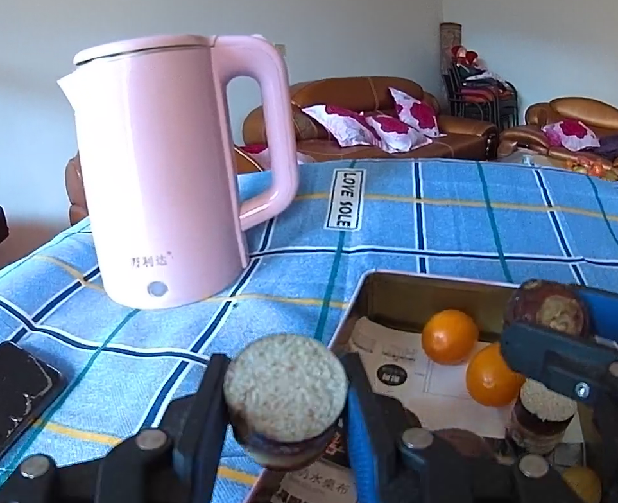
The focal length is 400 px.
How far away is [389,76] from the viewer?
11.139ft

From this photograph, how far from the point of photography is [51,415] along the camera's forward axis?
194 millimetres

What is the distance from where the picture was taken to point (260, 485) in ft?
0.398

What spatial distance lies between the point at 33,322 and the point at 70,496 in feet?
0.888

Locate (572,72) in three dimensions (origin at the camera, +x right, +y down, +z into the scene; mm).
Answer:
(2729, -1844, 3062)

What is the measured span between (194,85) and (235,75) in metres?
0.044

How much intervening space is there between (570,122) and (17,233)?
4.200 metres

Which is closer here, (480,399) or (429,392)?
(480,399)

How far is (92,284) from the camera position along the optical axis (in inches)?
12.92

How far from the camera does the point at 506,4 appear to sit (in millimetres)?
3271

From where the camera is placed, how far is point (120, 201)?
275 mm

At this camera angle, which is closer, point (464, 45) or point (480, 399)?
point (480, 399)

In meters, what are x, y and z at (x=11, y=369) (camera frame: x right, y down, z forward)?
(-0.208, 0.082, 0.209)

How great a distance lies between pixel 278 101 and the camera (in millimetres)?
307

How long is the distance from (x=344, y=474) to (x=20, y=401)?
0.674 ft

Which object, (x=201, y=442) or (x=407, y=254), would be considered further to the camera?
(x=407, y=254)

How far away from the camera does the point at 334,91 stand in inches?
105.41
